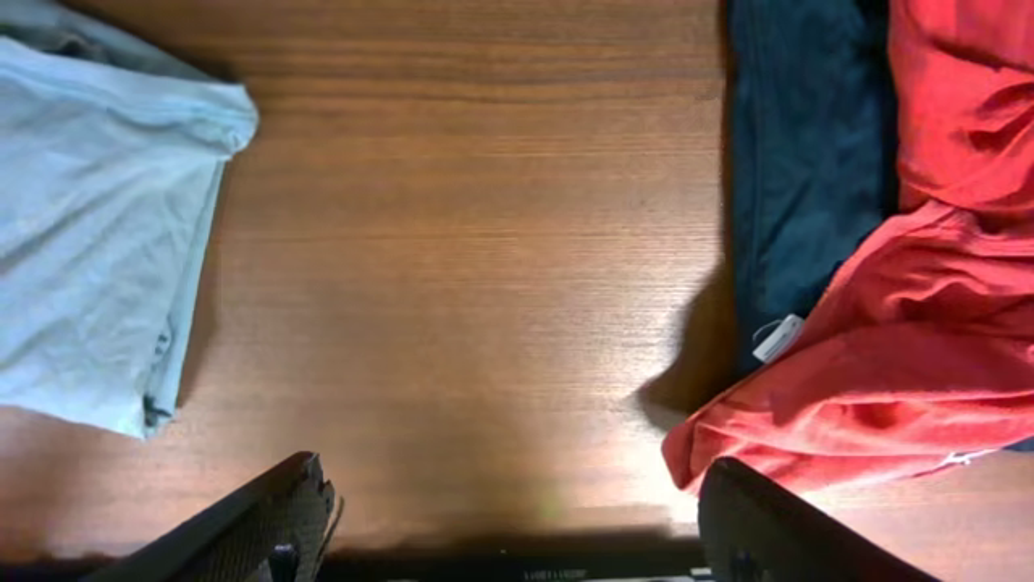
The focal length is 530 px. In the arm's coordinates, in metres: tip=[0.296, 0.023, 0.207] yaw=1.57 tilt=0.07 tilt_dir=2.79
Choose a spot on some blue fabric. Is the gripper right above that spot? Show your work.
Blue fabric: pixel (813, 83)
Going straight down, the gripper lands at: (505, 214)
Error right in the image ~ 0.152 m
Error up in the image ~ 0.071 m
Image right, in the arm's axes = (cos(yaw), sin(yaw)) = (cos(1.57), sin(1.57)) = (0.001, 1.000)
Image up, in the arm's axes = (-sin(yaw), cos(yaw)) = (-1.000, 0.001)
Move = error right * image right + error up * image up = 0.152 * (0.001, 1.000) + 0.071 * (-1.000, 0.001) = (-0.071, 0.152) m
Target = tip + move = (0.296, 0.023) + (-0.071, 0.152) = (0.225, 0.175) m
Distance to move = sqrt((-0.071)**2 + 0.152**2) = 0.168 m
Lined up (within 0.02 m)? 0.168 >= 0.02, so no
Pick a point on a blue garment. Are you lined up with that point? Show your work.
Blue garment: pixel (123, 128)
Going straight down, the gripper lands at: (505, 214)
Error right in the image ~ -0.197 m
Error up in the image ~ 0.048 m
Image right, in the arm's axes = (cos(yaw), sin(yaw)) = (cos(1.57), sin(1.57)) = (0.001, 1.000)
Image up, in the arm's axes = (-sin(yaw), cos(yaw)) = (-1.000, 0.001)
Move = error right * image right + error up * image up = -0.197 * (0.001, 1.000) + 0.048 * (-1.000, 0.001) = (-0.048, -0.197) m
Target = tip + move = (0.296, 0.023) + (-0.048, -0.197) = (0.248, -0.174) m
Distance to move = sqrt((-0.048)**2 + (-0.197)**2) = 0.203 m
Lined up (within 0.02 m)? 0.203 >= 0.02, so no
